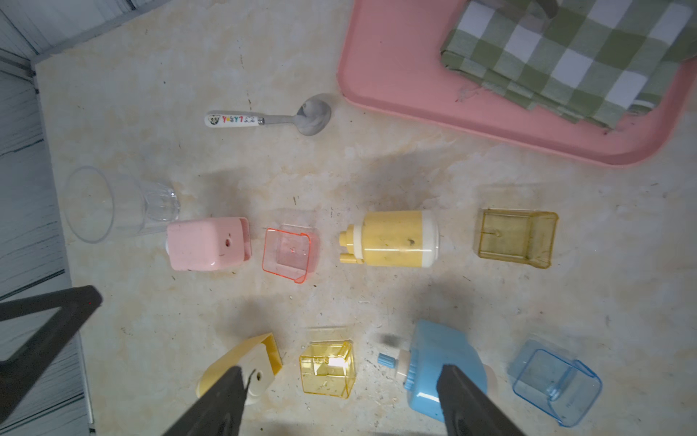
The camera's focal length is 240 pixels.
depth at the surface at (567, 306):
24.2 centimeters
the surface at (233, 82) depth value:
32.5 centimeters
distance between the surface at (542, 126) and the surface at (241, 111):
34.4 centimeters
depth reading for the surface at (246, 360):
26.8 centimeters
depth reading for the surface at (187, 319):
37.5 centimeters
